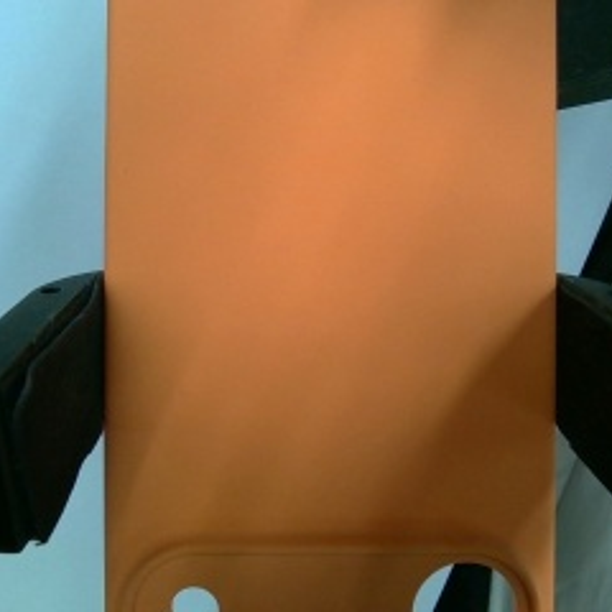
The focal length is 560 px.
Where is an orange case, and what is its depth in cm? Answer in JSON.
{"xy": [330, 156], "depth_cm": 8.3}
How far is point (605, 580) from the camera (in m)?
0.23
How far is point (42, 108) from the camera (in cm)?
21.0
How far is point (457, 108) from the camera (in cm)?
8.4
